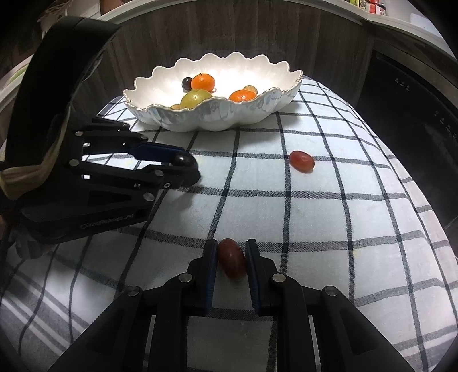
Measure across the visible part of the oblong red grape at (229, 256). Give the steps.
Actual size ≈ 2.8 cm
Edge pixels: (221, 239), (241, 278)
Size in the image = √((241 - 221)² + (278 - 239)²) = 44 px
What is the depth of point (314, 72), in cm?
49.9
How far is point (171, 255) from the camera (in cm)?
13.3
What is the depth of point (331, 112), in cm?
25.5
